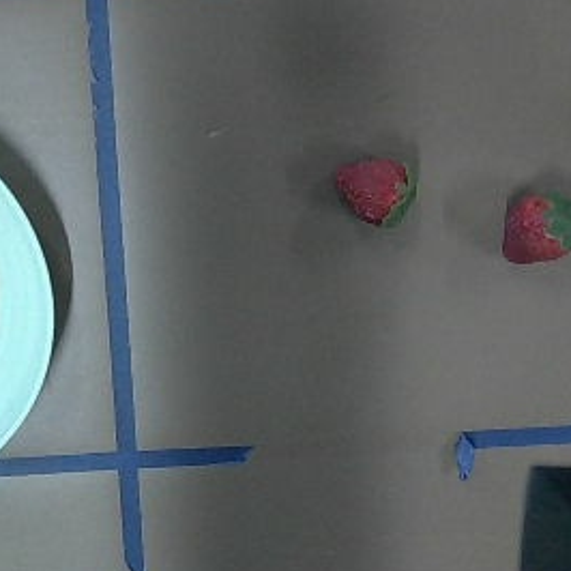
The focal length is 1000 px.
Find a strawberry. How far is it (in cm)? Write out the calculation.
Position in the image: (376, 187)
Edge pixels: (342, 193), (415, 193)
Size in the image = 415 - 342 = 73 px
Real size ≈ 3.2 cm
Depth = focal length · real size / size in the image = 1000 · 3.2 / 73 = 43.8 cm
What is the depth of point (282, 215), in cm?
47.5
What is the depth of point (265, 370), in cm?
49.5
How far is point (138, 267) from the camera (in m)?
0.48
